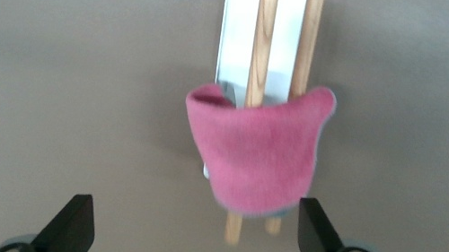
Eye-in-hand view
1. How far away along the pointing direction is the cloth at <261, 153> from the gripper fingertips, in metres?
0.136 meters ahead.
2. Is the cloth at <261, 153> on the gripper's line, within 0.02 meters?
no
